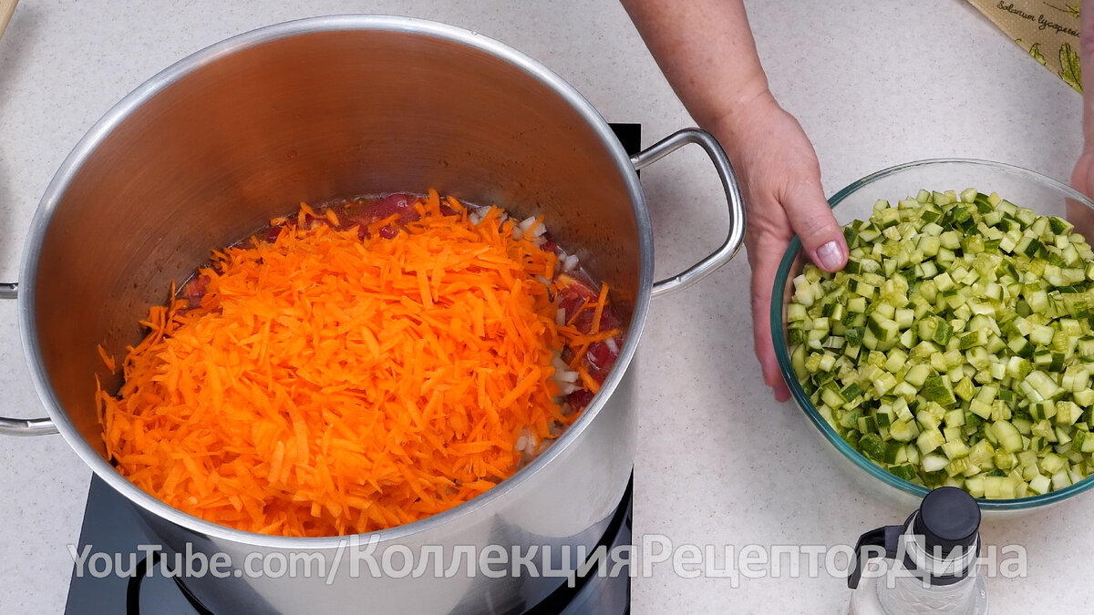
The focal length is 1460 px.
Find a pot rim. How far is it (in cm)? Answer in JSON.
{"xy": [258, 41], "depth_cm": 77.0}
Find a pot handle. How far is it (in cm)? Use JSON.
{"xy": [731, 200], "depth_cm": 72.8}
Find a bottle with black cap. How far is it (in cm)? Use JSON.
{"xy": [923, 561], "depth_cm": 64.6}
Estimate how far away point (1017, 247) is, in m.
0.792
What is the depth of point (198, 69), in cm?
76.6
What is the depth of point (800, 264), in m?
0.818
